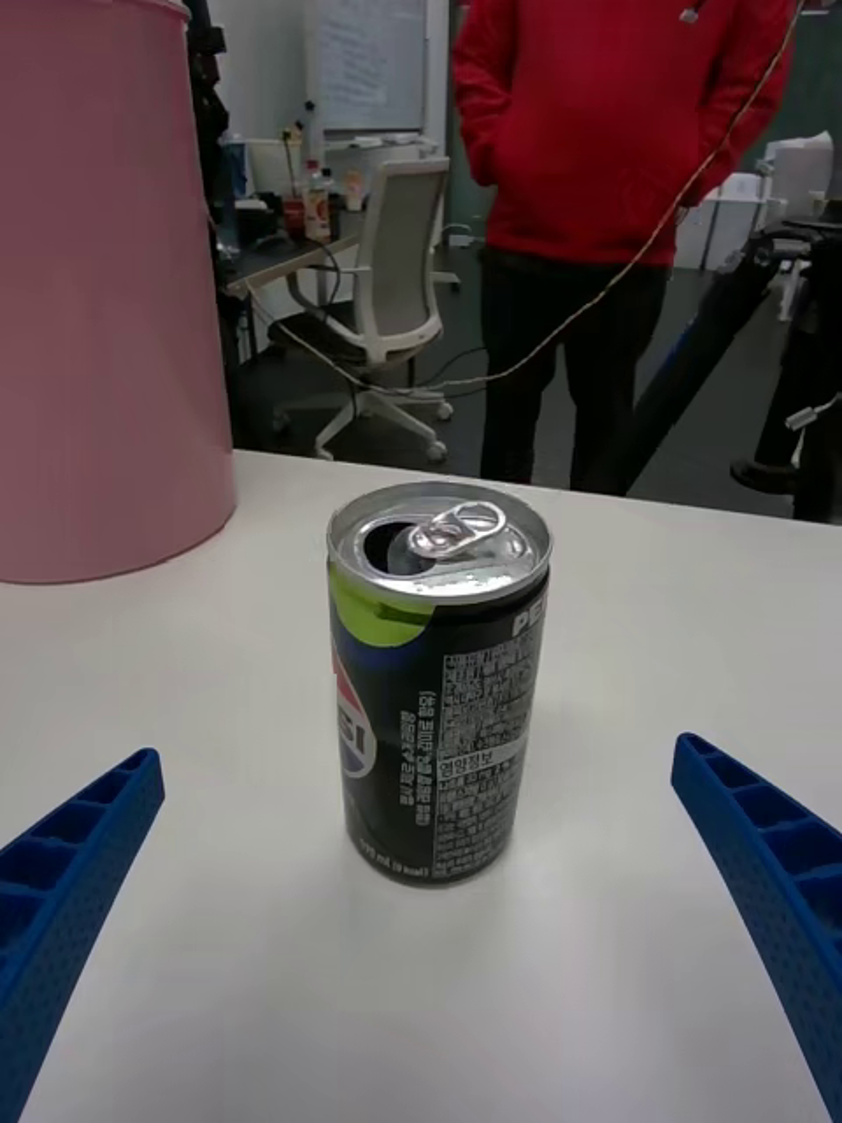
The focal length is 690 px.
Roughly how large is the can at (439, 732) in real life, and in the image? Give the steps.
True size ≈ 11.4 cm
Edge pixels: (439, 483), (439, 886)
Size in pixels = 886 − 483 = 403 px
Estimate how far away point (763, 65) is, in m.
1.132
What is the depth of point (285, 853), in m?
0.205
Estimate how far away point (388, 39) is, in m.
3.528
